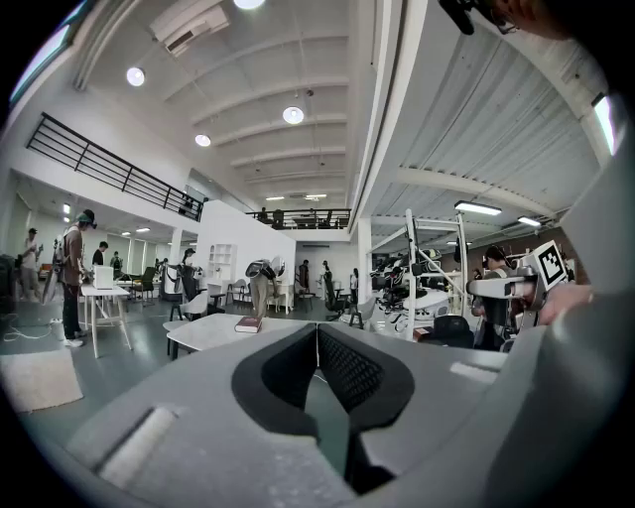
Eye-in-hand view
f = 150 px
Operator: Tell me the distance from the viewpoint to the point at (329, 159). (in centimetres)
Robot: 632 centimetres from the camera.
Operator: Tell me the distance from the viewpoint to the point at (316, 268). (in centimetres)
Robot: 580 centimetres from the camera.
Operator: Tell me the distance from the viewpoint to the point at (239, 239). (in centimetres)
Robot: 465 centimetres from the camera.
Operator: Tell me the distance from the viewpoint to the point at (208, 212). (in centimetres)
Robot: 502 centimetres from the camera.
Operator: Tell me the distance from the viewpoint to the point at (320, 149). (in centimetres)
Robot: 578 centimetres from the camera.
